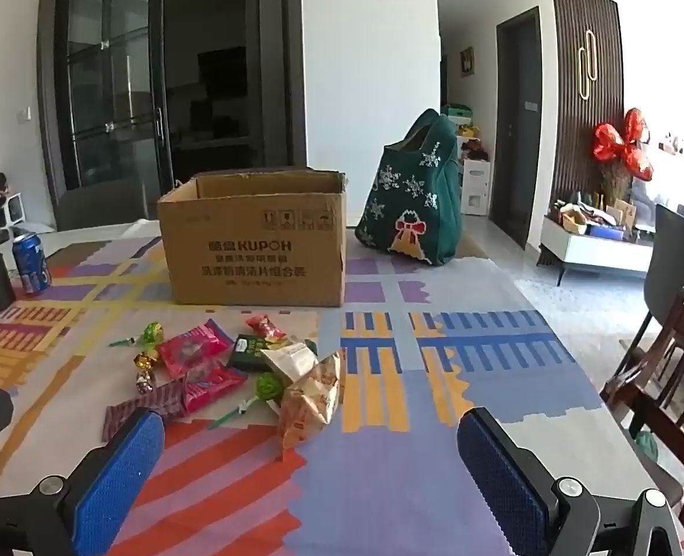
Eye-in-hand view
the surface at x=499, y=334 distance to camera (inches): 16.0
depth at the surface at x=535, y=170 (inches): 107.4
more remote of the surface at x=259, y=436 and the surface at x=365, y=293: surface at x=365, y=293
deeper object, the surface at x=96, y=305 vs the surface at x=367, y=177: surface at x=367, y=177
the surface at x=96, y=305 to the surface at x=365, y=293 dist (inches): 16.1
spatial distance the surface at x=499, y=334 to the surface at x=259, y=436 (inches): 11.8
